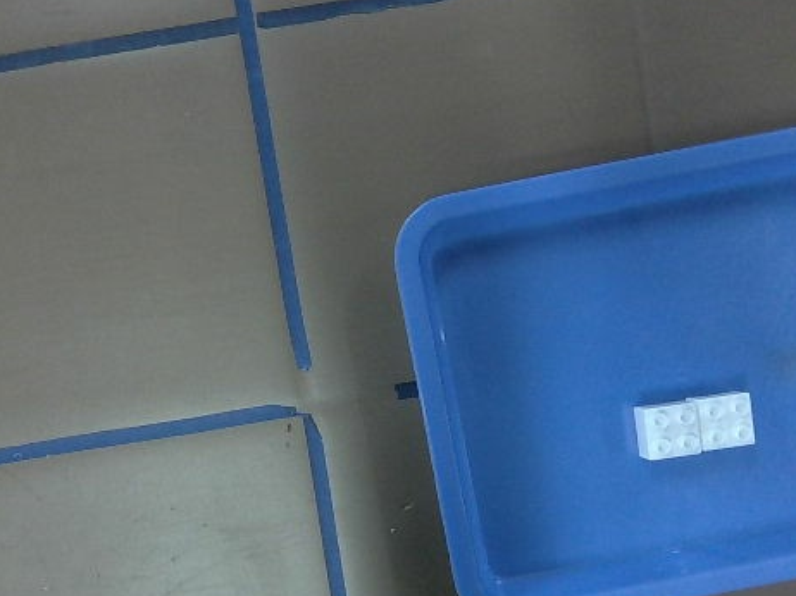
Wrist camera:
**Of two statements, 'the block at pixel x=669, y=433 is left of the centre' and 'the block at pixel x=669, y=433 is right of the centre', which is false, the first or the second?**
the first

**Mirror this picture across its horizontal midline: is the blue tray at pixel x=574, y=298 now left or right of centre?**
right

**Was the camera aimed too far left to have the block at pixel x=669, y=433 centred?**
yes

